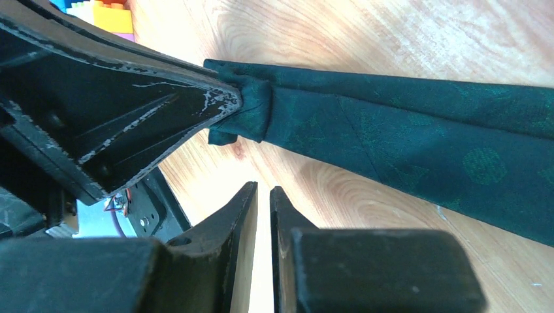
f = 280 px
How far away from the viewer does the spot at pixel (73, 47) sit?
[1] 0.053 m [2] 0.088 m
2
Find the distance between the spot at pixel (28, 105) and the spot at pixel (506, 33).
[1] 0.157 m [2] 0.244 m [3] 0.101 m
1
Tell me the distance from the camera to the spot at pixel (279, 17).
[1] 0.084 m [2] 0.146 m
2
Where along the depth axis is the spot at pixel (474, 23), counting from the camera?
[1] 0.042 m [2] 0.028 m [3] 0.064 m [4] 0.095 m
4
